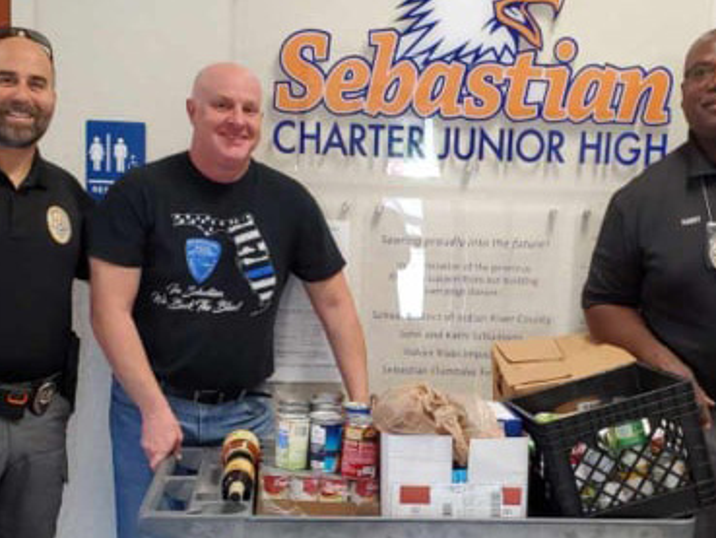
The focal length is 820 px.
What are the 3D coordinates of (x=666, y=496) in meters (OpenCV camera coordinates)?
(0.59, 0.44, 1.56)

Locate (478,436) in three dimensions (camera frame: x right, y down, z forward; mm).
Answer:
(226, 313, 1537)

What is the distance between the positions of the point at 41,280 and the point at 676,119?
177cm

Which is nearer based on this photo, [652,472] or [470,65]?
[652,472]

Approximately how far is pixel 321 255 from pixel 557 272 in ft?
2.33

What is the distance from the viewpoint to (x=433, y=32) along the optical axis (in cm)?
233

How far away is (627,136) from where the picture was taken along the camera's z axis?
7.70 feet

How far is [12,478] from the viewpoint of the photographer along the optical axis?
6.61 feet

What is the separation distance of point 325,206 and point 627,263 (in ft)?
2.83

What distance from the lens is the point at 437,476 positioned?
152 centimetres

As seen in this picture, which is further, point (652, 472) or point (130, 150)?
point (130, 150)

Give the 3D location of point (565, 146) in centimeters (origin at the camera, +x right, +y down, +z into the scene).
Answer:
(60, -36, 236)

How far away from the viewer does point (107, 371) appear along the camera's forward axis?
2.43m

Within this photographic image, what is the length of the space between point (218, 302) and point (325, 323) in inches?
12.8

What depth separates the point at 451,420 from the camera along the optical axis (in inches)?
60.1

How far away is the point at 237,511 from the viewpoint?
1509 millimetres

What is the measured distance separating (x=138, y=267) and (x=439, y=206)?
863mm

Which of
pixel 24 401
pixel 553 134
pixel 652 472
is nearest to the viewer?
pixel 652 472

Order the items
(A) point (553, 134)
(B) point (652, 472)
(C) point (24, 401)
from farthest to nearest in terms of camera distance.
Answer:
1. (A) point (553, 134)
2. (C) point (24, 401)
3. (B) point (652, 472)

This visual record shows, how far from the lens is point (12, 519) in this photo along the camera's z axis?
6.72 feet

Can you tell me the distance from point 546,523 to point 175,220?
1.15m

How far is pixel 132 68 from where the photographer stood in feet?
7.71
